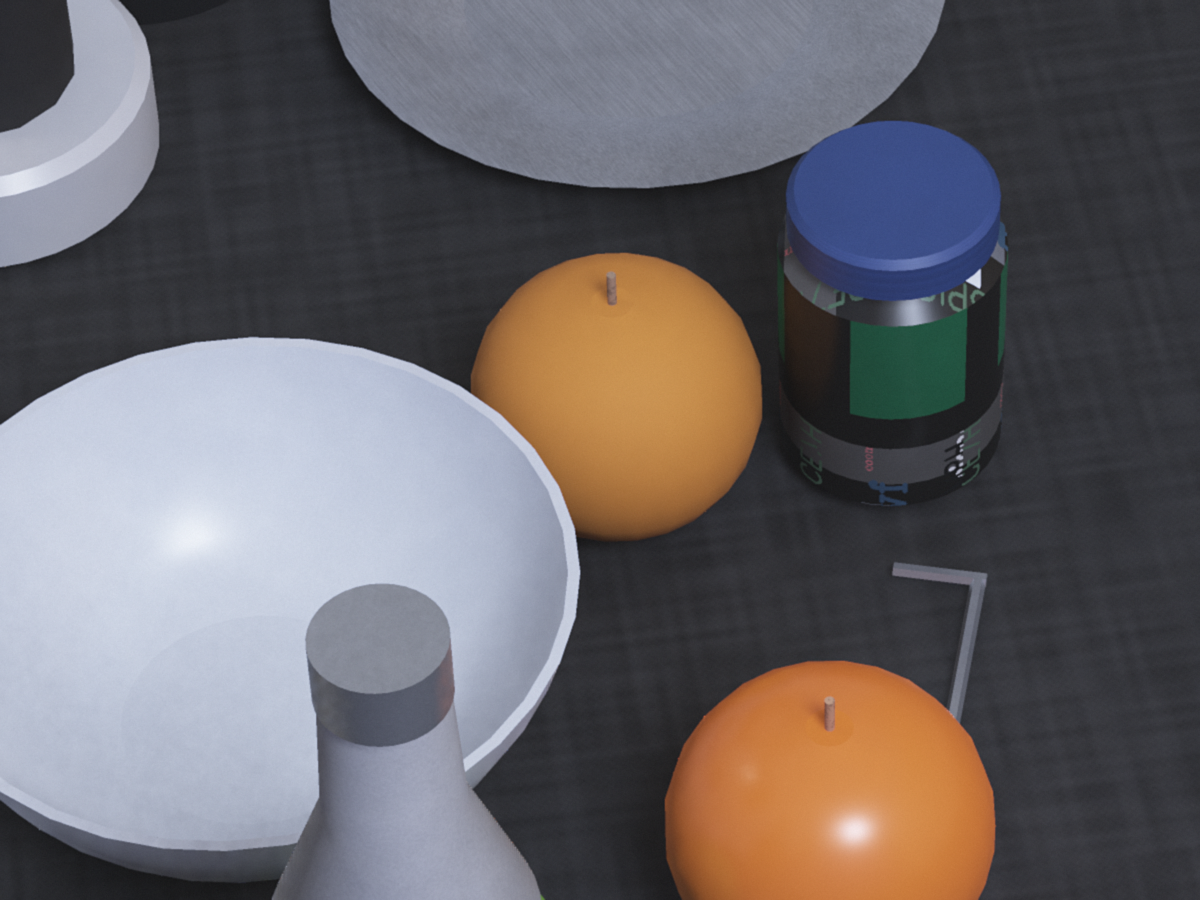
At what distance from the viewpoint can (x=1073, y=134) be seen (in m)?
1.473

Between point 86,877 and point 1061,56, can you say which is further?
point 1061,56

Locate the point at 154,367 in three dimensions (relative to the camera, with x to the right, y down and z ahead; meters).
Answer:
(-0.118, -0.022, 1.343)

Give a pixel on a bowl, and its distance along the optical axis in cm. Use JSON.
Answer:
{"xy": [222, 577], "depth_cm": 135.7}

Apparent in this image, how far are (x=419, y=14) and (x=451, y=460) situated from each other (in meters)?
0.211

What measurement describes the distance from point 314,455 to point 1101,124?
27.0 centimetres

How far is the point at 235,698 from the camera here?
133.2cm

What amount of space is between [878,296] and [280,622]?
0.182 m

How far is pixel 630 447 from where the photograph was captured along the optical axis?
4.335 ft

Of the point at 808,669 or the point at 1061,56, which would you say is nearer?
the point at 808,669

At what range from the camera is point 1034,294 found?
4.688 feet

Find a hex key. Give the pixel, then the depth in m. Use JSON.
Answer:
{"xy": [967, 625], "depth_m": 1.341}

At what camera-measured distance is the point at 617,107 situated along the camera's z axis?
1481mm

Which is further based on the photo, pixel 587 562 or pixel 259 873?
pixel 587 562

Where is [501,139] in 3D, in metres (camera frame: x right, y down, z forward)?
(-0.028, -0.089, 1.461)

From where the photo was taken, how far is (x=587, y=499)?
4.367 ft

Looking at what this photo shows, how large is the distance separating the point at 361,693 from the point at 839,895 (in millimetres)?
217

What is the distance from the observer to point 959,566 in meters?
1.360

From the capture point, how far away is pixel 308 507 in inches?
53.44
